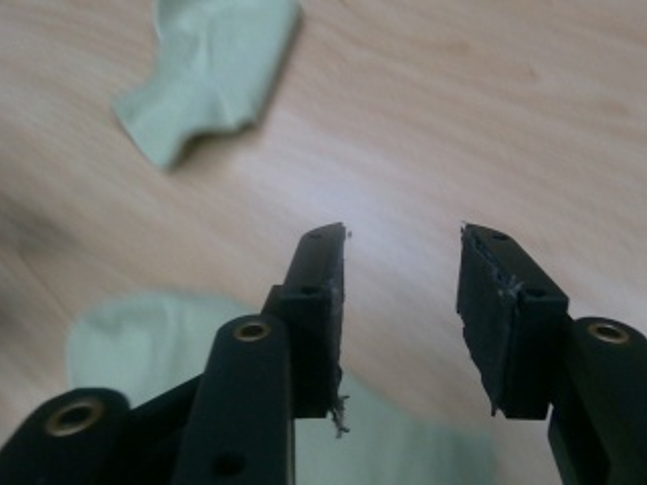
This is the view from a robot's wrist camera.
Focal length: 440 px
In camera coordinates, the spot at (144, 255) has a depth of 20.8 cm.
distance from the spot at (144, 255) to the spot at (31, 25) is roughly 19.9 cm
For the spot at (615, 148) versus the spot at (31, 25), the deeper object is the spot at (31, 25).
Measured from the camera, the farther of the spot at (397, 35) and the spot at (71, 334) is the spot at (397, 35).
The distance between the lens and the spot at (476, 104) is 22.6 cm.
